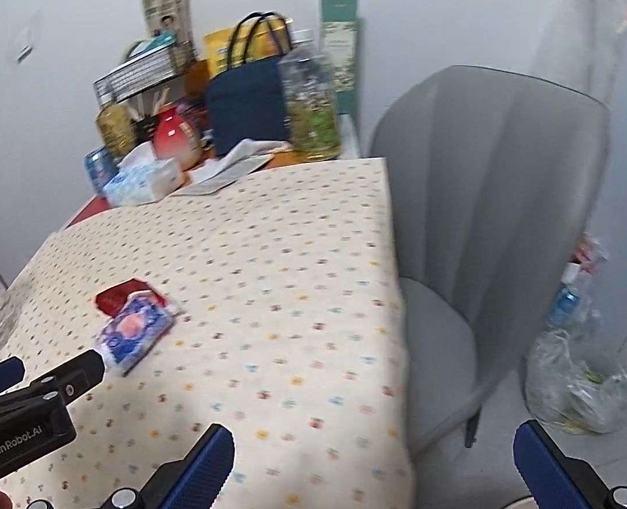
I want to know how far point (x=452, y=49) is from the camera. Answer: Around 813 millimeters.
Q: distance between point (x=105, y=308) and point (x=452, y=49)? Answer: About 979 millimeters, straight-line.
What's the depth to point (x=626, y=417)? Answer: It's roughly 570 millimeters from the lens.
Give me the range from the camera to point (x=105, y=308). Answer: Maybe 323 millimeters.
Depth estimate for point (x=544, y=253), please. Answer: Close to 381 millimeters.
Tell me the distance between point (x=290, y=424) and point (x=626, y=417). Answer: Just about 927 millimeters.
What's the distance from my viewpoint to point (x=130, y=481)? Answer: Roughly 194 millimeters.
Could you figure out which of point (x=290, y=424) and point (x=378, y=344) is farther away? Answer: Point (x=378, y=344).
